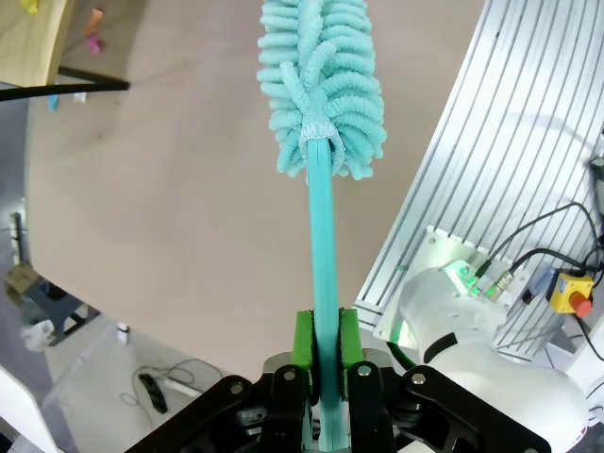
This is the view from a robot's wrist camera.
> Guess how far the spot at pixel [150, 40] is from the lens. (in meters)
~0.370 metres
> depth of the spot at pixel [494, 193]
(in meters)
~0.527 metres
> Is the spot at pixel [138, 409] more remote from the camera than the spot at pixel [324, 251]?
yes
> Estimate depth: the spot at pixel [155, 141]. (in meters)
~0.421 metres
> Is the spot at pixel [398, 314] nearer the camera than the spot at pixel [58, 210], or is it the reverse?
the spot at pixel [58, 210]
